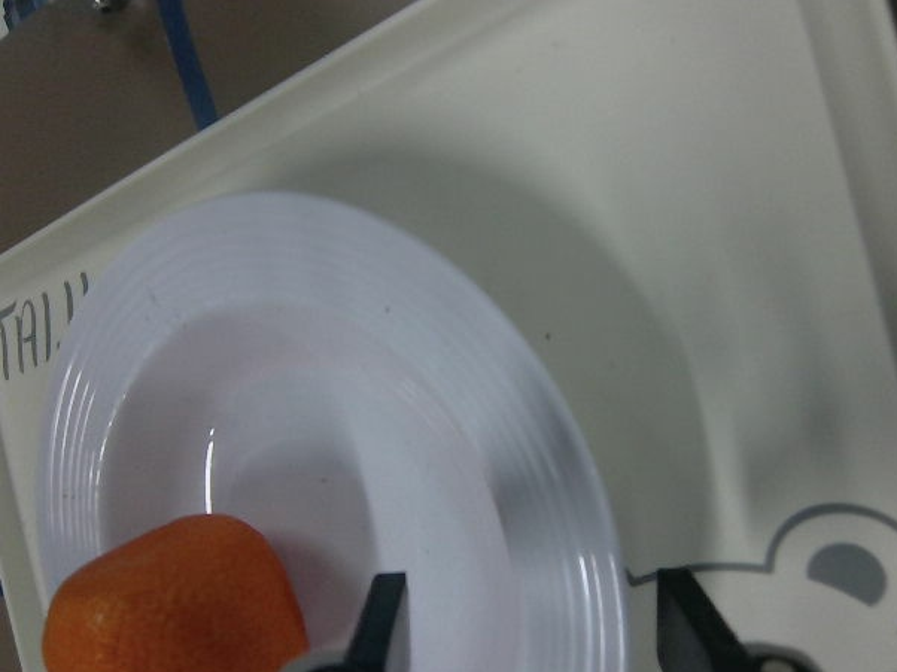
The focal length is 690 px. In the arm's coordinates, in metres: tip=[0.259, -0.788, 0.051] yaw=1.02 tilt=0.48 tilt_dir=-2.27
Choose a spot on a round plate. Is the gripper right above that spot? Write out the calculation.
Round plate: at (279, 364)
Spot straight below the gripper: (565, 580)
Error right in the image: about -0.096 m
Error up in the image: about 0.056 m
Image right, in the arm's axes = (cos(yaw), sin(yaw)) = (cos(1.02), sin(1.02)) = (0.523, 0.852)
Image up, in the arm's axes = (-sin(yaw), cos(yaw)) = (-0.852, 0.523)
Move = error right * image right + error up * image up = -0.096 * (0.523, 0.852) + 0.056 * (-0.852, 0.523) = (-0.098, -0.053) m
New position = tip + move = (0.259, -0.788) + (-0.098, -0.053) = (0.161, -0.841) m
Distance to move = sqrt((-0.098)^2 + (-0.053)^2) = 0.111 m
Lined up (within 0.02 m)? 0.111 >= 0.02, so no
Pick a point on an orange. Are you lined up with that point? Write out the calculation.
Orange: at (189, 608)
Spot straight below the gripper: (565, 580)
Error right in the image: about -0.099 m
Error up in the image: about -0.011 m
Image right, in the arm's axes = (cos(yaw), sin(yaw)) = (cos(1.02), sin(1.02)) = (0.523, 0.852)
Image up, in the arm's axes = (-sin(yaw), cos(yaw)) = (-0.852, 0.523)
Move = error right * image right + error up * image up = -0.099 * (0.523, 0.852) + (-0.011) * (-0.852, 0.523) = (-0.042, -0.090) m
New position = tip + move = (0.259, -0.788) + (-0.042, -0.090) = (0.217, -0.878) m
Distance to move = sqrt((-0.042)^2 + (-0.090)^2) = 0.099 m
Lined up (within 0.02 m)? 0.099 >= 0.02, so no
